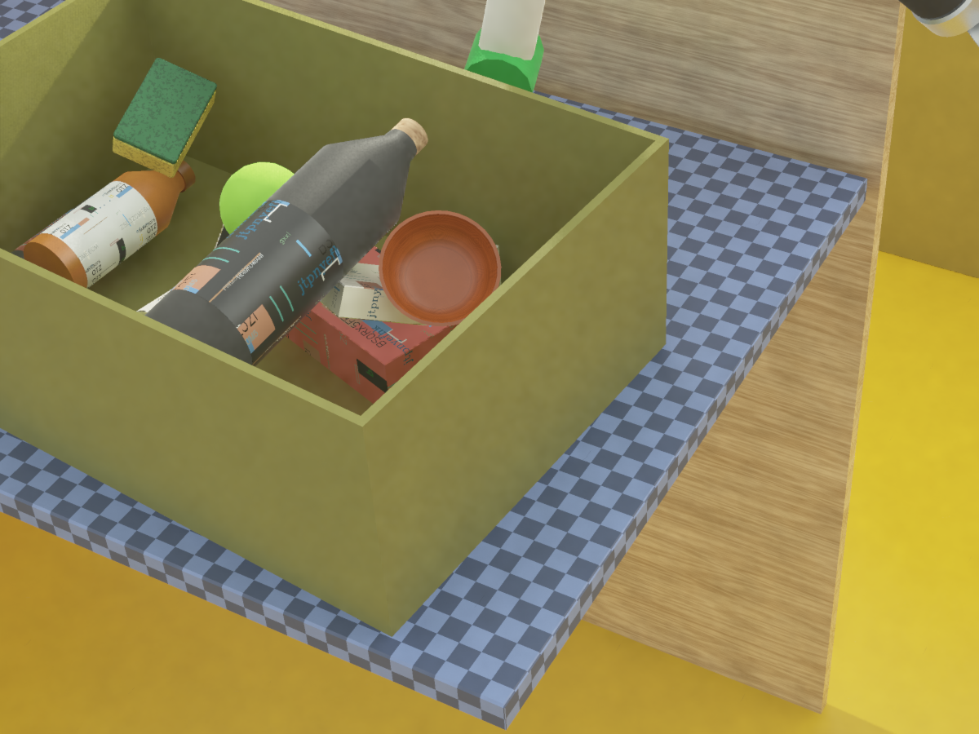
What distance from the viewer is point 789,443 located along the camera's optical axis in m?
2.053

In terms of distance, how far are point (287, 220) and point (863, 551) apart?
1.387m

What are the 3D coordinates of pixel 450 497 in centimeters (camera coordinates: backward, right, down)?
(-134.7, -2.9, 9.9)

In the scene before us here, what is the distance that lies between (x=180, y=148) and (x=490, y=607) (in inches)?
22.10

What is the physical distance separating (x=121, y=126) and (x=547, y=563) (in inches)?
23.39

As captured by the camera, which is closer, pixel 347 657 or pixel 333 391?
pixel 347 657

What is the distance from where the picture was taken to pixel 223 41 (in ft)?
5.569

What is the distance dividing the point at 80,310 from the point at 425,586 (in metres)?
0.336

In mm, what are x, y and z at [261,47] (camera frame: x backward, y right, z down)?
(-1669, -214, -300)

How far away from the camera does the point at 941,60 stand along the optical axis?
108.63 inches

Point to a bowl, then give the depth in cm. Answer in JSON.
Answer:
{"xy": [439, 267], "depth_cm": 146.9}

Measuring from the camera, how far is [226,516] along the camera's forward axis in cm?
139.5

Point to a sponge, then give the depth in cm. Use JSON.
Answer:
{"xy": [164, 117], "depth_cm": 165.9}

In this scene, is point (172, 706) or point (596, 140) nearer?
point (596, 140)

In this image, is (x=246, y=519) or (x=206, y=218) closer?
(x=246, y=519)

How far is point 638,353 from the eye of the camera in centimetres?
154.2

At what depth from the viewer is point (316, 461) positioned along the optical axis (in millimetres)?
1265

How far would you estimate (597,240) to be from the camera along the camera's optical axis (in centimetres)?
139.8

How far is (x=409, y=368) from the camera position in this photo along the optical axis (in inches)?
59.47
